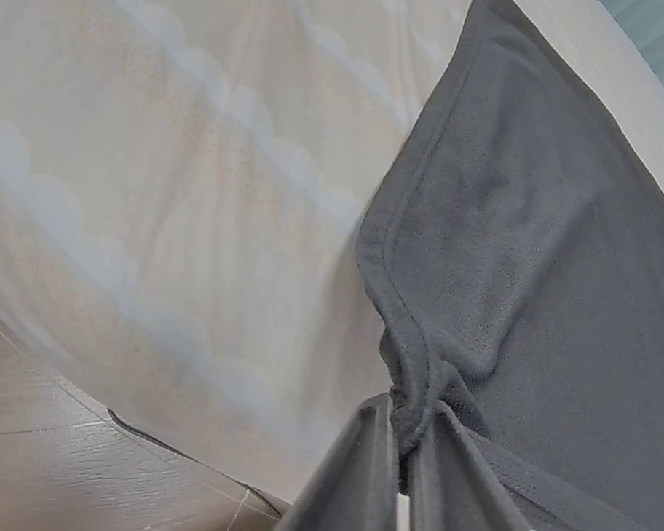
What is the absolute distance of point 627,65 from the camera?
61.6cm

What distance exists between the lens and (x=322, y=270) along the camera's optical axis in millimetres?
140

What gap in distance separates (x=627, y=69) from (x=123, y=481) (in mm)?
1149

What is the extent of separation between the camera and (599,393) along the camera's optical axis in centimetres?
18.4

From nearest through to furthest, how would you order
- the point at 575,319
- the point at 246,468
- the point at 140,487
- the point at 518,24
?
the point at 246,468
the point at 575,319
the point at 518,24
the point at 140,487

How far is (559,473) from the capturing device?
0.153 metres

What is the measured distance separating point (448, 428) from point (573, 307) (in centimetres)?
16.7

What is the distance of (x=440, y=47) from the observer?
8.79 inches

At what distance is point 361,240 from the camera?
0.148 metres

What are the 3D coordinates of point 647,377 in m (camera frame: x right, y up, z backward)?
(0.225, -0.092, -0.215)

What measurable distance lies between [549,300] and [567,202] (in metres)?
0.082

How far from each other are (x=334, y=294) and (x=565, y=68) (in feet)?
1.220

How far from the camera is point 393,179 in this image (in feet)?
0.543

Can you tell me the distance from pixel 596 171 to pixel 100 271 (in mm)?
347

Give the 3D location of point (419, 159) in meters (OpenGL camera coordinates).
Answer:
(0.042, 0.051, -0.175)

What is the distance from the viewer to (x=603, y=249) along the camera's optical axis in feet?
0.767

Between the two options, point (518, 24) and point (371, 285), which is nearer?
point (371, 285)

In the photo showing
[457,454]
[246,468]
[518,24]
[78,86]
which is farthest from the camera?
[518,24]

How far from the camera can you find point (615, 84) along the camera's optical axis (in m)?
0.458

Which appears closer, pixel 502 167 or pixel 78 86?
pixel 78 86

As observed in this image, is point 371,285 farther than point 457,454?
Yes

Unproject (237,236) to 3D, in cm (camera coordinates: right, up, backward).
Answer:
(-3.2, 0.9, -12.9)

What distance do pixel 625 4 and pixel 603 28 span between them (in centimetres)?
77.0
